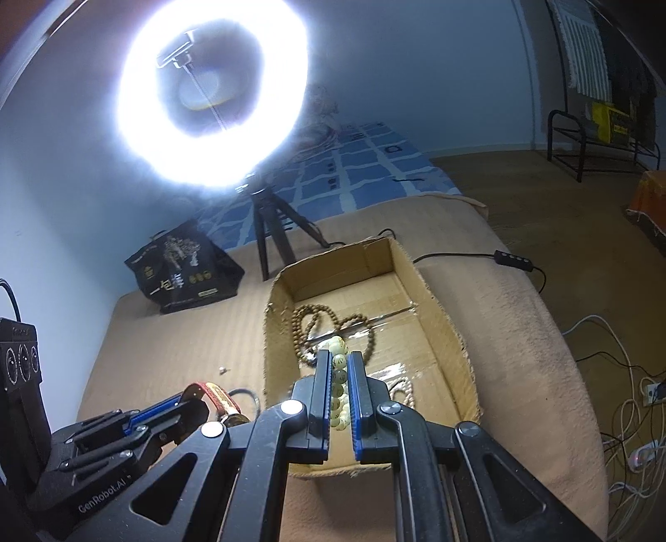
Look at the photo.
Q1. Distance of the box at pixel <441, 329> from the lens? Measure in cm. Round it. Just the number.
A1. 24

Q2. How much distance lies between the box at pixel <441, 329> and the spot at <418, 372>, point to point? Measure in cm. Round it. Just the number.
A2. 5

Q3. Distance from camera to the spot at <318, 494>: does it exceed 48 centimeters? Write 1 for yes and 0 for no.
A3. 0

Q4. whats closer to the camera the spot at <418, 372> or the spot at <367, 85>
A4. spot at <418, 372>

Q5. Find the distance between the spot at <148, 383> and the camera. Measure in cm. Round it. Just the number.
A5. 36

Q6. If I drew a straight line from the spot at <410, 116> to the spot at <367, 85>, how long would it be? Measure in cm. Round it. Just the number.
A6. 32

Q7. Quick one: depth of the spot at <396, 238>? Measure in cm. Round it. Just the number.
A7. 42

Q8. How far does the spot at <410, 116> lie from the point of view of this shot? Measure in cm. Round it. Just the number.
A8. 126

